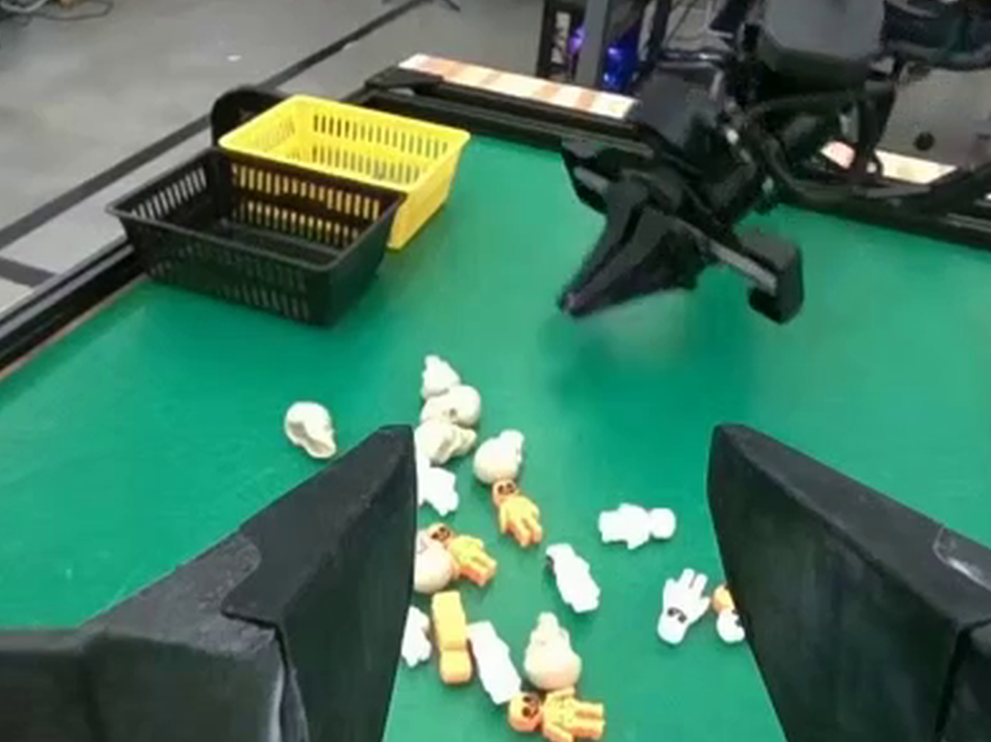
Operator: hey, in this photo is the white figurine at 573,573 on the left or right side of the black basket at 313,229?
[A] right
[B] left
Robot: [A] right
Operator: To reach the white figurine at 573,573, which way would the yellow basket at 374,148 need to slide across the image, right or left?
[A] left
[B] right
Robot: [B] right
Operator: Is the black basket at 313,229 too wide to go between the gripper's fingers at their full opening of 310 mm?
[A] No
[B] Yes
Robot: [A] No
Operator: From what you can see on screen, is the white figurine at 573,573 up or down from the black basket at 313,229?
[A] down
[B] up
Robot: [A] down
Operator: Which is it for the yellow basket at 374,148 to reach the white figurine at 573,573: farther from the camera, or closer to it?
[A] farther
[B] closer
Robot: [B] closer
